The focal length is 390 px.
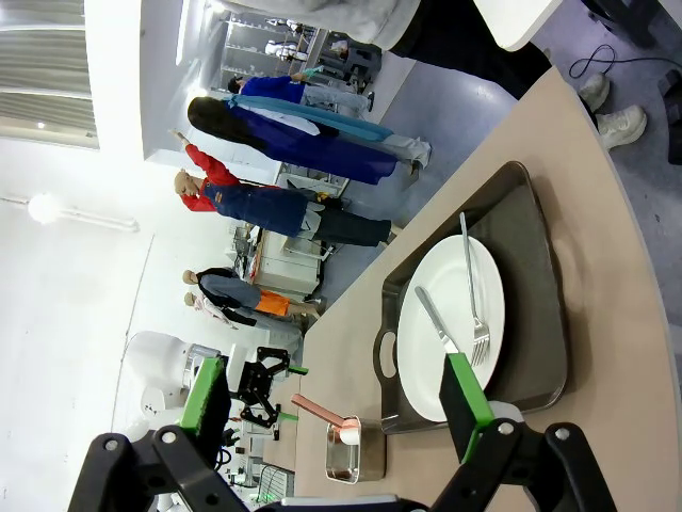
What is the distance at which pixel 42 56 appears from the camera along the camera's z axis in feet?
9.723

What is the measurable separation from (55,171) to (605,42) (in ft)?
20.384

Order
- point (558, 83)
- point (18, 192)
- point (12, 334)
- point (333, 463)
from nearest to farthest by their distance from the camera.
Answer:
point (558, 83), point (333, 463), point (12, 334), point (18, 192)

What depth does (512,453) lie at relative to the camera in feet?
0.276

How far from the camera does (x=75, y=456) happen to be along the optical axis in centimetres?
368.9

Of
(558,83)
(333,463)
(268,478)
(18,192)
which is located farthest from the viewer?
(18,192)

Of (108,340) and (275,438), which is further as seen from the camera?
(108,340)

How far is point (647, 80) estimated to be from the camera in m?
0.905

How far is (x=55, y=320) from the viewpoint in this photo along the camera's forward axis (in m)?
4.326

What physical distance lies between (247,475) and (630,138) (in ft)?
13.151

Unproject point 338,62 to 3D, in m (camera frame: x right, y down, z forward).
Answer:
(-0.042, -2.051, 3.617)

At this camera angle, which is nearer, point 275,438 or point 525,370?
point 525,370

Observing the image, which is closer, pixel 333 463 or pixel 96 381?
pixel 333 463

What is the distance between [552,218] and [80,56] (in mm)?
4718

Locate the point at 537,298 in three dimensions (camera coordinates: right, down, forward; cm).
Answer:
(21.1, 3.9, 38.1)

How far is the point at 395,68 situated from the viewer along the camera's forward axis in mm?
3256

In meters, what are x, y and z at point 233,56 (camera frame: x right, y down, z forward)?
(-1.339, -2.544, 4.185)

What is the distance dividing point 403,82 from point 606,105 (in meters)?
2.208

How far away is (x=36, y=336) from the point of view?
4.095m

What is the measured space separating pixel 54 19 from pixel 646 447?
4.861 m

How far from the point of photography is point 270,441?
2.582 m

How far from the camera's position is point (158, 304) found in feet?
16.984

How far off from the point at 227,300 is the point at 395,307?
13.073 ft
